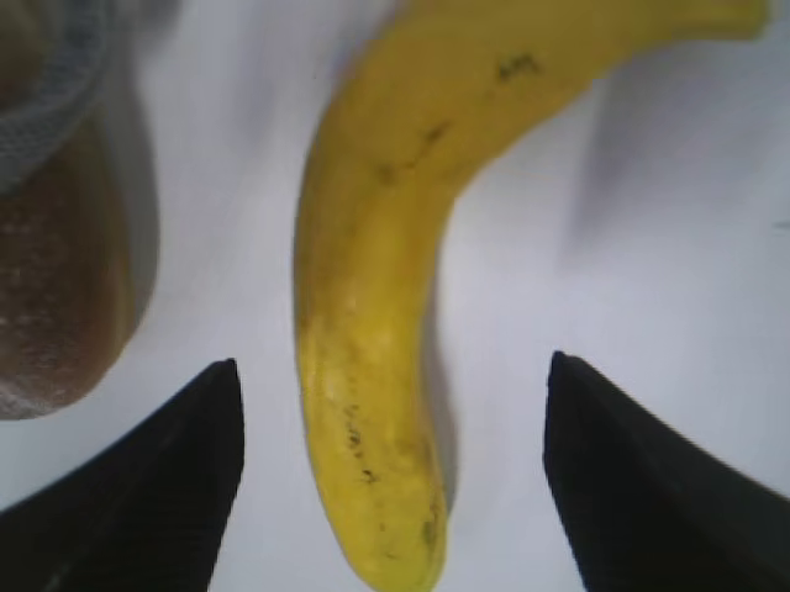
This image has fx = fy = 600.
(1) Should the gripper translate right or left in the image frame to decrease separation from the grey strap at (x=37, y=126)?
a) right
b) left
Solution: b)
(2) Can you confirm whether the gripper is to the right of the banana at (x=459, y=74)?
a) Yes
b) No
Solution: b)
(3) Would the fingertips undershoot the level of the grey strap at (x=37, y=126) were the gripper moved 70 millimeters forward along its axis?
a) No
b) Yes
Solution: a)
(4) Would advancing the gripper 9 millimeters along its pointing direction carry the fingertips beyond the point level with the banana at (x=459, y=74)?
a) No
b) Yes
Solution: a)
